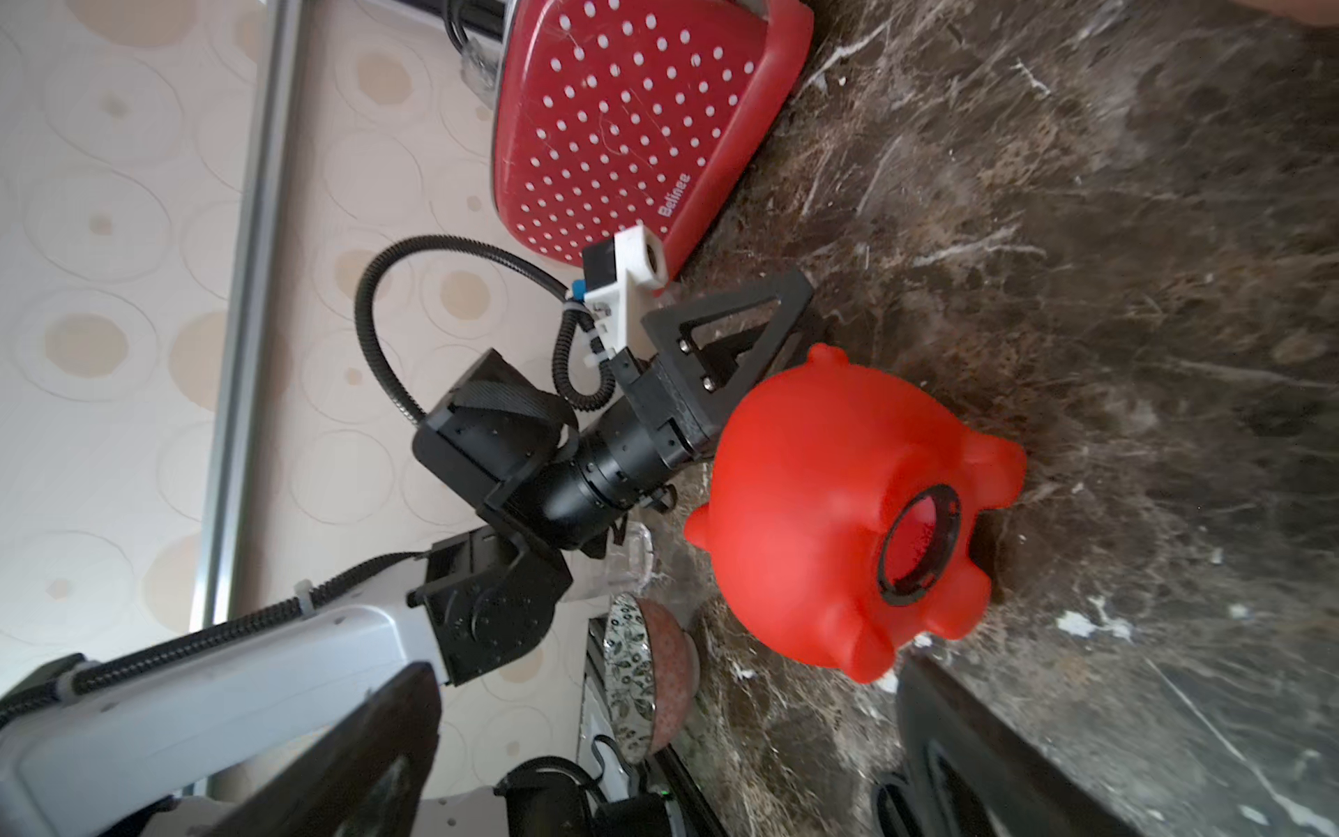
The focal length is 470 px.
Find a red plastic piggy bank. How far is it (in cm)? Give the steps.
Position in the image: (853, 480)
Endpoints: (788, 656), (918, 388)
Span in pixels = √((918 − 788)² + (656 − 388)²) = 298 px
Actual span ≈ 9.9 cm
Depth = focal length × actual span ÷ span in pixels = 470 × 9.9 ÷ 298 = 15.6 cm
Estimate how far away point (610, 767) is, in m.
0.495
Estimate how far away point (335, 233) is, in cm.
54.7
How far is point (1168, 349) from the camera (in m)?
0.148
